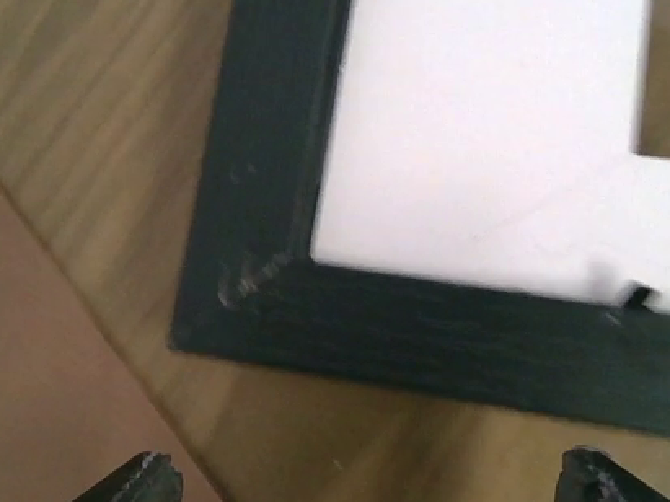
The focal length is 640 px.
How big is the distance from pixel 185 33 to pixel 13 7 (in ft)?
0.138

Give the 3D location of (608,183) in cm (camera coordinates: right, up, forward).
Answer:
(5.0, 1.2, 11.4)

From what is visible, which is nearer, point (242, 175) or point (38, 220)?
point (242, 175)

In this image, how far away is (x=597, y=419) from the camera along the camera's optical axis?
3.90 inches

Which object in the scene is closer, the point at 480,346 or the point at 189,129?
the point at 480,346

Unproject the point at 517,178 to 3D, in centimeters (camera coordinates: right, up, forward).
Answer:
(3.3, 1.3, 11.6)

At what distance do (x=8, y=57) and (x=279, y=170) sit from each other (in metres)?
0.076

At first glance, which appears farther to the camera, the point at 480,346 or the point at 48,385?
the point at 48,385

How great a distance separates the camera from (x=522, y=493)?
114mm

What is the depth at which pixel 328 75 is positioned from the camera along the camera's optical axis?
0.117 m

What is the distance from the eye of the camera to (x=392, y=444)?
0.390 ft

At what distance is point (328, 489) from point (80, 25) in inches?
4.42

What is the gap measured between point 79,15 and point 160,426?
9.1 centimetres

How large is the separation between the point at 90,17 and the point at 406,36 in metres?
0.072

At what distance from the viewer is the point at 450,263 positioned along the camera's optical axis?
11.3cm

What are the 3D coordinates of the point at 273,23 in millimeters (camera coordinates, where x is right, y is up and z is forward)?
(-11, 42, 118)

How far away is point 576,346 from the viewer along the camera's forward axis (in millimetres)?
101

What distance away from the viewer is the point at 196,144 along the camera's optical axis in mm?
135

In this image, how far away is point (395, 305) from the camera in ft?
0.353

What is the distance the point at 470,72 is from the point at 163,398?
87mm

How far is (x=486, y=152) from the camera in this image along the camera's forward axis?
0.117m
